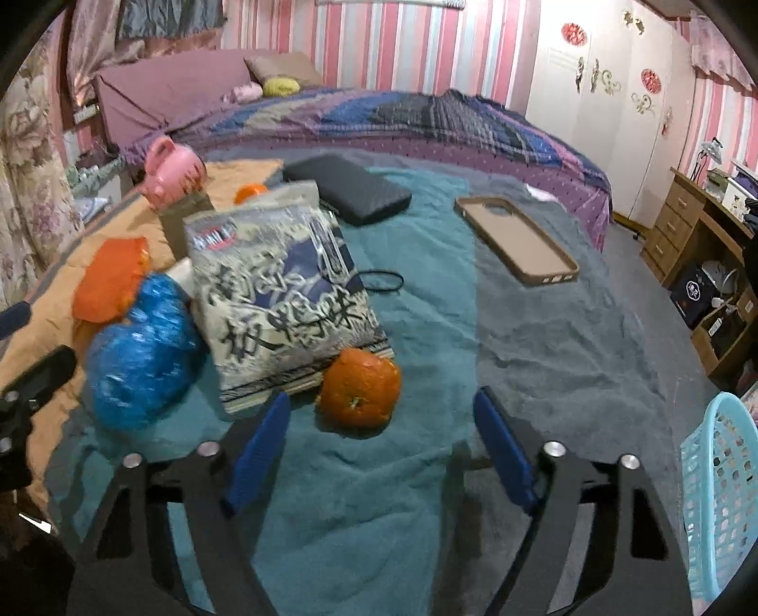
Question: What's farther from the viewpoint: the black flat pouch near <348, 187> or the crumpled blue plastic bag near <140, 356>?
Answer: The black flat pouch

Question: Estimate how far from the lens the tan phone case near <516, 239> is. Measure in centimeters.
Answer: 25.7 cm

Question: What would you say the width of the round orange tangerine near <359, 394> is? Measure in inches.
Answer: 1.4 in

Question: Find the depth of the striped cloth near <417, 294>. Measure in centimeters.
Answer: 20.1 cm

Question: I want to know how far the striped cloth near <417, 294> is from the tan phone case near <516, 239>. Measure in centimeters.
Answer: 13.4 cm

